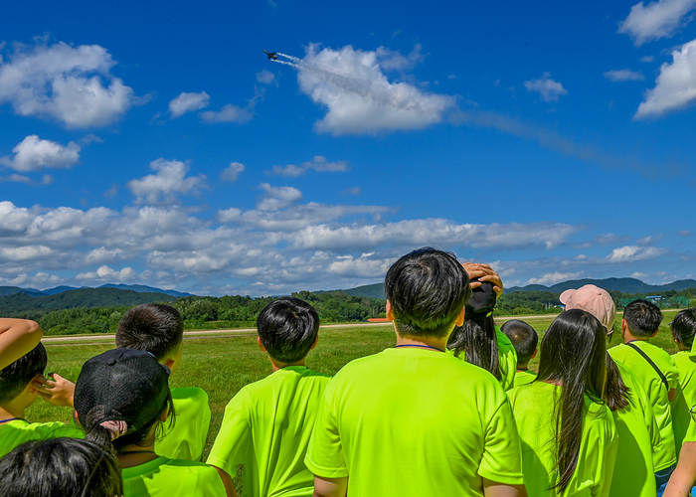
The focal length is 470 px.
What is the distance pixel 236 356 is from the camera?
64.8 feet

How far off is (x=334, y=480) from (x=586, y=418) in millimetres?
1516

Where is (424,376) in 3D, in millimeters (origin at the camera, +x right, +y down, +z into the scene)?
(332, 558, 2051)

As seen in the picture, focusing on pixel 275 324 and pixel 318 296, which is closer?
pixel 275 324

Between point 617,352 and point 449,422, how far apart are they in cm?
337

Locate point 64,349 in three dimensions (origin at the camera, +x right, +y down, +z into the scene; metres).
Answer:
(-15.10, 5.37, 24.97)

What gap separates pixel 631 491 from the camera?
302 cm

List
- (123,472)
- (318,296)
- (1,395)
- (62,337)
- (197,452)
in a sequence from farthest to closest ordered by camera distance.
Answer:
1. (318,296)
2. (62,337)
3. (197,452)
4. (1,395)
5. (123,472)

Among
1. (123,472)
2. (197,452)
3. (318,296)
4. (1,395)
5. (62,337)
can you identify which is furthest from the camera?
(318,296)

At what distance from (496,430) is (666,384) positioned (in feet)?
10.5

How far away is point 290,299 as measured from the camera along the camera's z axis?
341cm

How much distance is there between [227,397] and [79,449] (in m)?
11.7

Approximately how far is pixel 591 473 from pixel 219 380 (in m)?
13.1

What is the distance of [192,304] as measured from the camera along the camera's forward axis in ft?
162

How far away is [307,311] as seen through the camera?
329 centimetres

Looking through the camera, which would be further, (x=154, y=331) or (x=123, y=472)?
(x=154, y=331)

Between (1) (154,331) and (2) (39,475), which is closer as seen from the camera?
(2) (39,475)

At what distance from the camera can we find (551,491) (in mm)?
2613

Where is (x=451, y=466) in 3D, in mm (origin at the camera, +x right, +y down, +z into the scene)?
(442, 928, 1996)

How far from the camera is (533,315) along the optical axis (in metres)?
50.4

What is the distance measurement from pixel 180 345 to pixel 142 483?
1.38 metres

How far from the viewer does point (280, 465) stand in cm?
290

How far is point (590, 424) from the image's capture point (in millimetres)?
2717
